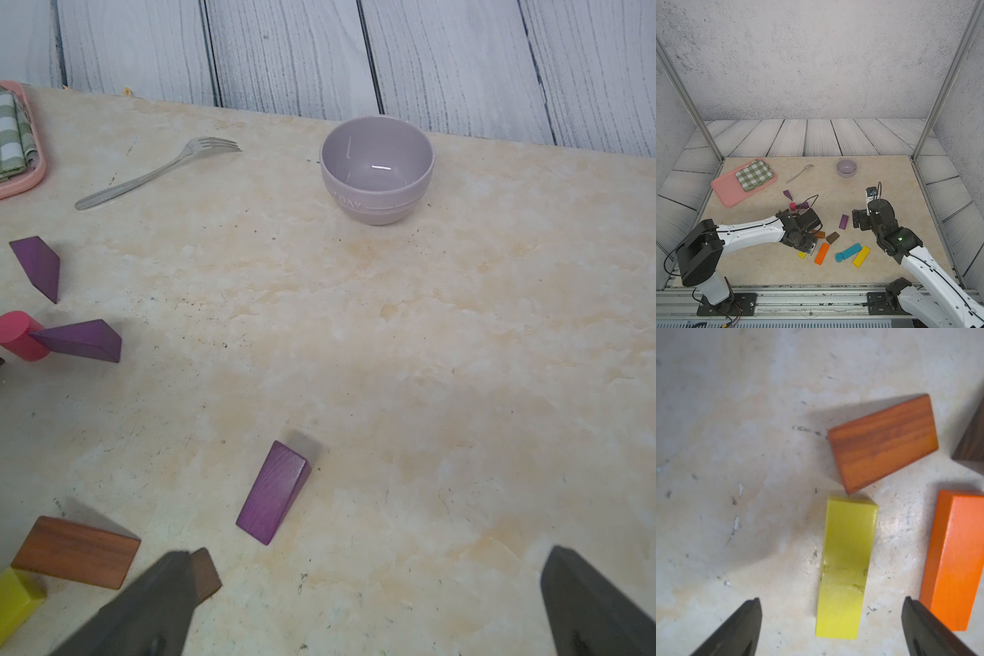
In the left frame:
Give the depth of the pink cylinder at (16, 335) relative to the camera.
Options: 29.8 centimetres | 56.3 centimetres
29.8 centimetres
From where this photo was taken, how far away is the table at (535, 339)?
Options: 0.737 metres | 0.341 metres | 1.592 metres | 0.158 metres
0.341 metres
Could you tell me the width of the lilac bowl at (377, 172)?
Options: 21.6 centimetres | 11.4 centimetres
11.4 centimetres
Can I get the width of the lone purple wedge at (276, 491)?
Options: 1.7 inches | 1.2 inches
1.2 inches
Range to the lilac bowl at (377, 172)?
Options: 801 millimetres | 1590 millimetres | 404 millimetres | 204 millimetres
404 millimetres
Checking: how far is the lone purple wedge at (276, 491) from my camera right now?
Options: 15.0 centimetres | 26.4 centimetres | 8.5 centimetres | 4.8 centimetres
26.4 centimetres
